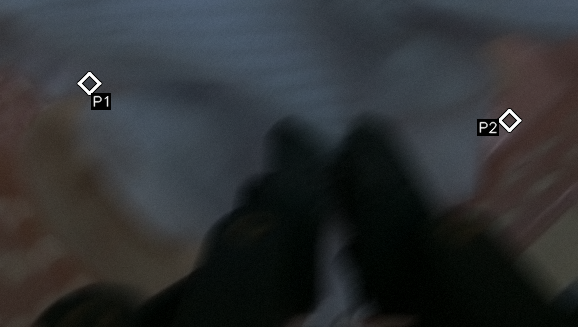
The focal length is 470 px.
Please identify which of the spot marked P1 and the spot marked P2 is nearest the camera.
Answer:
spot marked P1
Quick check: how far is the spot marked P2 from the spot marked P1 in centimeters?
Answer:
13.6
